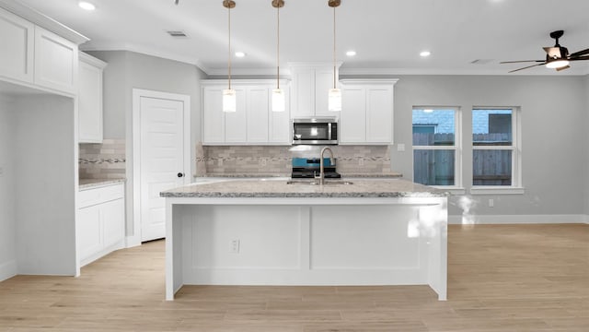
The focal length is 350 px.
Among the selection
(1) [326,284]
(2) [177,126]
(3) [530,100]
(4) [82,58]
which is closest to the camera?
(1) [326,284]

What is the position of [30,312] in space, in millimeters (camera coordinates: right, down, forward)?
(-1904, 1054, 2543)

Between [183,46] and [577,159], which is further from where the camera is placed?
[577,159]

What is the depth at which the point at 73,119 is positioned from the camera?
3246mm

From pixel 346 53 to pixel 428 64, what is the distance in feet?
4.78

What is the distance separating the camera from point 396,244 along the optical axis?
2.97 metres

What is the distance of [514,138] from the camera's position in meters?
5.96

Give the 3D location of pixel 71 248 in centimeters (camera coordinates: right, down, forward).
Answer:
(-207, 76, 327)

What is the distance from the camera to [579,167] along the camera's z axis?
19.2 feet

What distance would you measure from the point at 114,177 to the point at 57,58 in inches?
67.3

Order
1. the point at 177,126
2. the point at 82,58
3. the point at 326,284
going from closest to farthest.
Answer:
1. the point at 326,284
2. the point at 82,58
3. the point at 177,126

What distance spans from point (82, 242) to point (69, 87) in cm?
152

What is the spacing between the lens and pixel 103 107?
4.39 metres

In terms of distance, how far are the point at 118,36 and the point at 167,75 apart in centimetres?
78

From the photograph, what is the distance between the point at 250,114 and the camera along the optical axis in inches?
212

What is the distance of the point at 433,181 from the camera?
19.4 feet

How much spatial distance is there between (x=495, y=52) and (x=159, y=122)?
4625 mm

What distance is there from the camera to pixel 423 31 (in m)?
4.02

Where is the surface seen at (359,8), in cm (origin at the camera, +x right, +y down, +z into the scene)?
(63, -152, 340)

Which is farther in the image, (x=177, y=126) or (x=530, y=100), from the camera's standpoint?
(x=530, y=100)

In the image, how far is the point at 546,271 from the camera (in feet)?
11.2

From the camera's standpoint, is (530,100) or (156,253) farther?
(530,100)

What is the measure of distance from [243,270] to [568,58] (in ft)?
13.1
